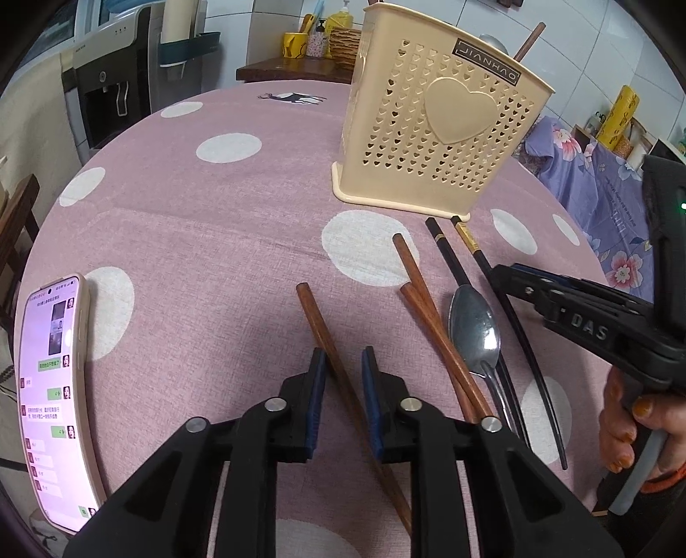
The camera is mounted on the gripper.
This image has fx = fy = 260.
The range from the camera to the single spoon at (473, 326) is 5.5 inches.
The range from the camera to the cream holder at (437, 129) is 5.8 inches.
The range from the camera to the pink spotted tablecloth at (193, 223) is 6.4 inches.
